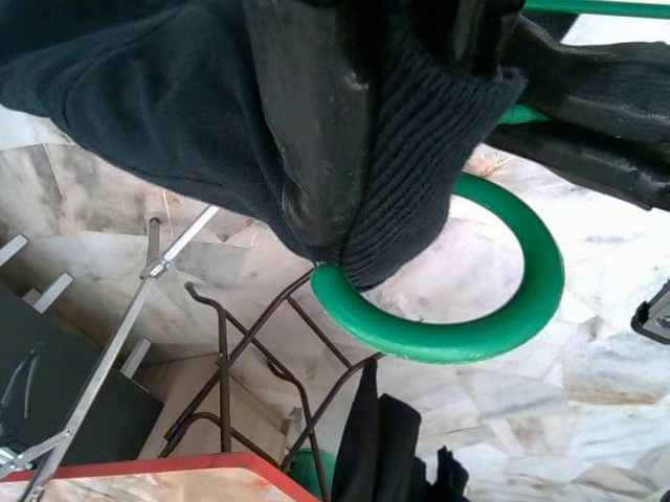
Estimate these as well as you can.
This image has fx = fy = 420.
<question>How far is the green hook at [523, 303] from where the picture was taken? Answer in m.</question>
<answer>Roughly 0.072 meters.</answer>
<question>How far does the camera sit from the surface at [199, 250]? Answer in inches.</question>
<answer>Roughly 46.5 inches.</answer>
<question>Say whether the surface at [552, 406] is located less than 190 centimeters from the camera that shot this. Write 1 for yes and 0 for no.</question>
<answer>1</answer>
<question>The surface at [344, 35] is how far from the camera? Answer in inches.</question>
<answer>Roughly 2.5 inches.</answer>
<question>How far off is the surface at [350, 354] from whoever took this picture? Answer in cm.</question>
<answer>Roughly 139.1 centimeters.</answer>
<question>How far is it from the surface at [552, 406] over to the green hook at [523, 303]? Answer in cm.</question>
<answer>Roughly 161.4 centimeters.</answer>
